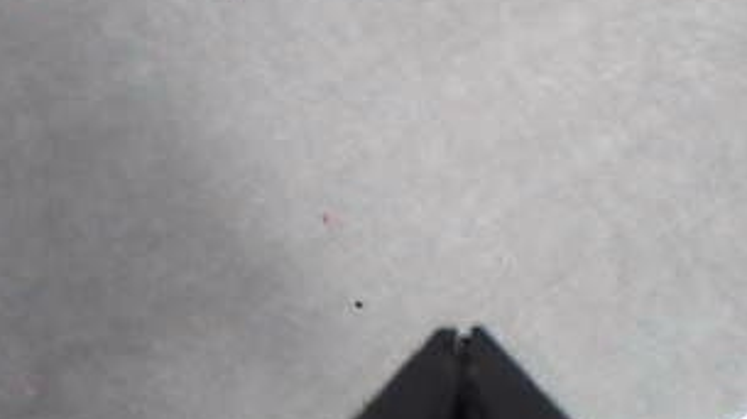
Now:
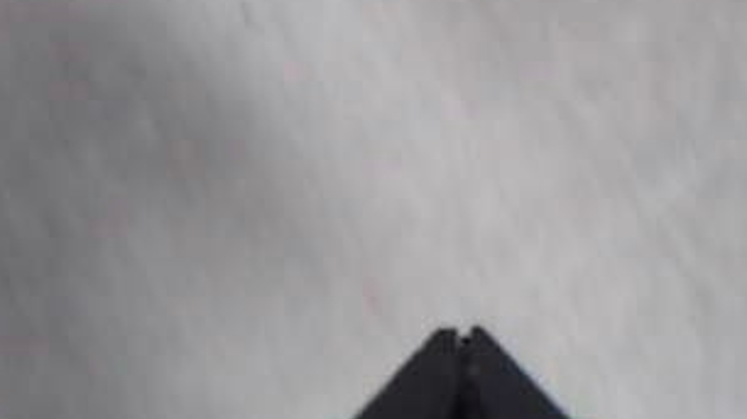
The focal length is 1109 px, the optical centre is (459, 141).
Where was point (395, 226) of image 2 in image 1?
[355, 165]
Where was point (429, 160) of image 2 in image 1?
[389, 114]
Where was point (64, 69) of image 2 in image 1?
[80, 23]
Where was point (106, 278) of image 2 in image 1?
[99, 191]
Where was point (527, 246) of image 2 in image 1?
[470, 189]
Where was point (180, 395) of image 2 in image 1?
[153, 291]
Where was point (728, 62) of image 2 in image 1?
[658, 50]
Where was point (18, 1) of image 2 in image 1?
out of view
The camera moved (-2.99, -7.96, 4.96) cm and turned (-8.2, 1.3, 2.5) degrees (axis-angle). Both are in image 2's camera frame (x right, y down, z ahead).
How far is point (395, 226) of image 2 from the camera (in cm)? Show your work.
Match in image 1: (355, 165)
Lens distortion: small
Without the rotation = (355, 165) rotated by (8.2, -1.3, -2.5) degrees = (326, 11)
Disparity in y = 11 - 226 = -215 px
Pixels from centre = 11 - 141 = -130 px
Depth = (focal length * move down - pixels from centre * move ahead) / disparity = (1109 * (-7.96) - (-130) * 4.96) / (-215) = (-8827.64 - (-644.8)) / (-215) = -8182.84 / (-215) = 38.1 cm
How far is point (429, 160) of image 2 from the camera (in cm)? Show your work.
Match in image 1: (389, 114)
Lens distortion: small
Without the rotation = (389, 114) rotated by (8.2, -1.3, -2.5) degrees = (358, -43)
Disparity in y = -43 - 160 = -203 px
Pixels from centre = -43 - 141 = -184 px
Depth = (focal length * move down - pixels from centre * move ahead) / disparity = (1109 * (-7.96) - (-184) * 4.96) / (-203) = (-8827.64 - (-912.64)) / (-203) = -7915 / (-203) = 39.0 cm
